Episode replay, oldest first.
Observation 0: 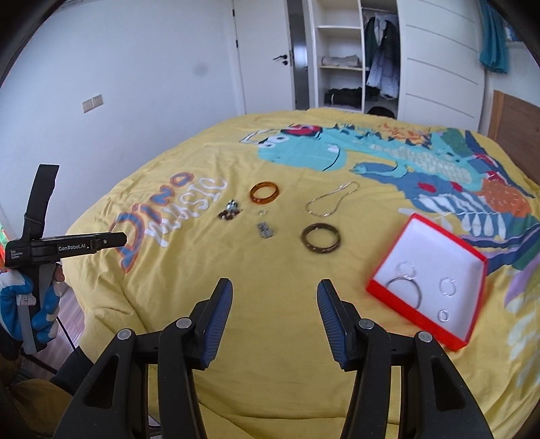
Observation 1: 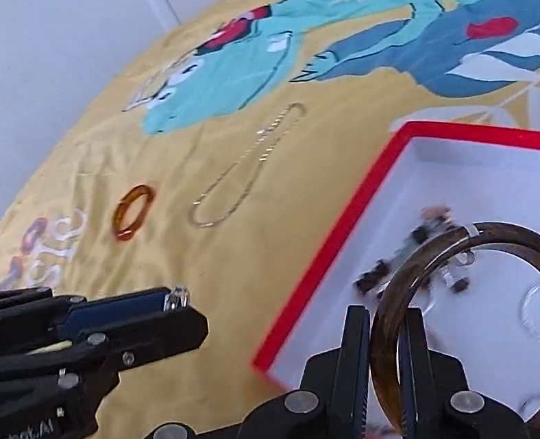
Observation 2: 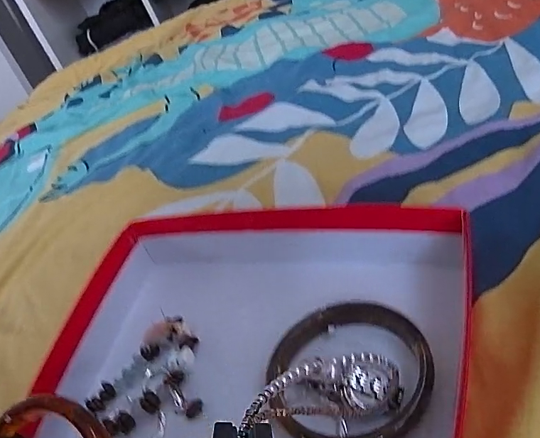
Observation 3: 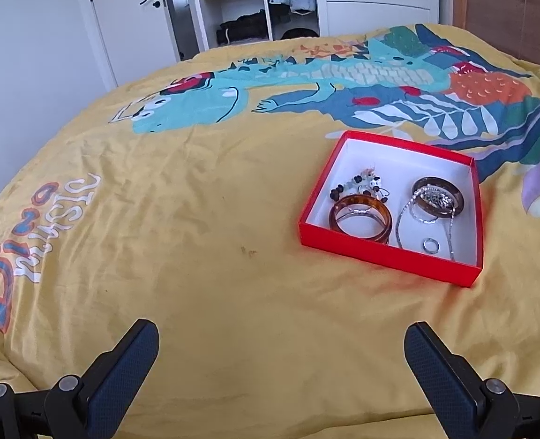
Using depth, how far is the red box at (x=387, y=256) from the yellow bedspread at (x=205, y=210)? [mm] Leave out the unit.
246

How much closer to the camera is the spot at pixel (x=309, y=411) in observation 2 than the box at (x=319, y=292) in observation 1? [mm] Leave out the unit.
91

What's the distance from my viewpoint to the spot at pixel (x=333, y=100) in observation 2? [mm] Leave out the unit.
378

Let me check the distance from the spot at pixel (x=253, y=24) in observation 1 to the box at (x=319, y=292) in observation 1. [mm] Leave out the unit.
679

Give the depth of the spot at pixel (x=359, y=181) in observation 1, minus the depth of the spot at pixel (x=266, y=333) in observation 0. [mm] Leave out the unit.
67

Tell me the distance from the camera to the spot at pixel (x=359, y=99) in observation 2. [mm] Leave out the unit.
374

